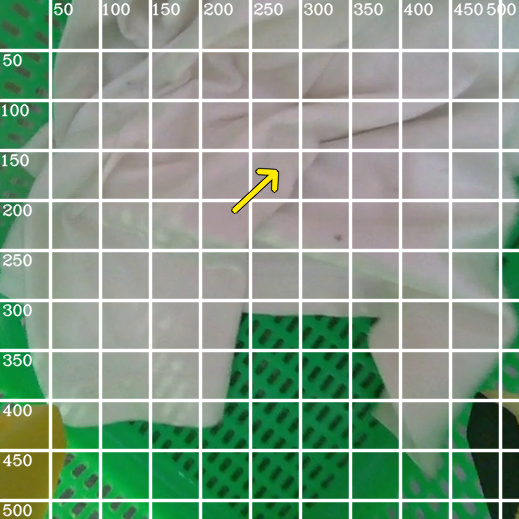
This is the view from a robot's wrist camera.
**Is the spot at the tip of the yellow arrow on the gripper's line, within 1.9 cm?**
no

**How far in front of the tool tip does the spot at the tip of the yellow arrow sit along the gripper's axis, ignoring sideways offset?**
7.3 cm

